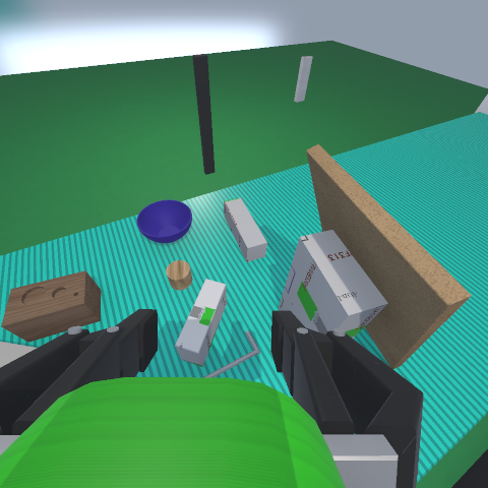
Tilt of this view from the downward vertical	41 degrees
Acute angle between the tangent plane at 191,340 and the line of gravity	90 degrees
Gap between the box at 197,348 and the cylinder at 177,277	1.5 inches
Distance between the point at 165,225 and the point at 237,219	5.4 inches
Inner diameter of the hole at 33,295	1.0 inches
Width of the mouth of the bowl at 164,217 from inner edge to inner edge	3.4 inches
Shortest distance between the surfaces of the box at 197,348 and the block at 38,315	5.0 inches
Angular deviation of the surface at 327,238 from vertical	90 degrees
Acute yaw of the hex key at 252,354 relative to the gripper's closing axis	27 degrees
